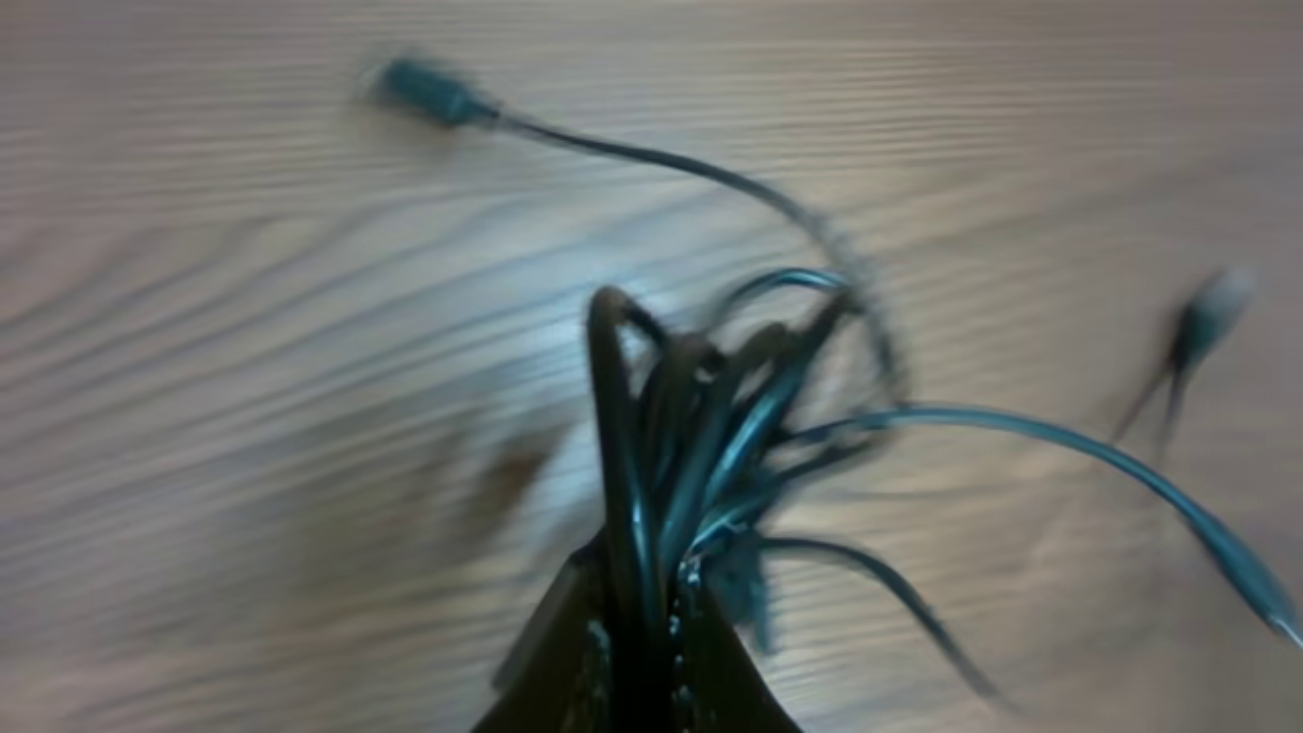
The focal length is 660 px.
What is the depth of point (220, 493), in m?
0.197
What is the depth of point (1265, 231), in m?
0.301
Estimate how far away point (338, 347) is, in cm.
20.9
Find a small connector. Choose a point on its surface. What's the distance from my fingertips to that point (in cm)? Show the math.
Where the fingertips would meet: pixel (646, 601), depth ≈ 9.5 cm
Small connector: pixel (428, 88), depth ≈ 22.4 cm
Forward = object depth - fingertip depth = 22.4 - 9.5 = 12.9 cm
Right of the fingertips ≈ -7.5 cm
Down from the fingertips ≈ -12.9 cm
Straight-line distance = sqrt(forward^2 + right^2 + down^2) = sqrt(12.9^2 + (-7.5)^2 + (-12.9)^2) = 19.7 cm
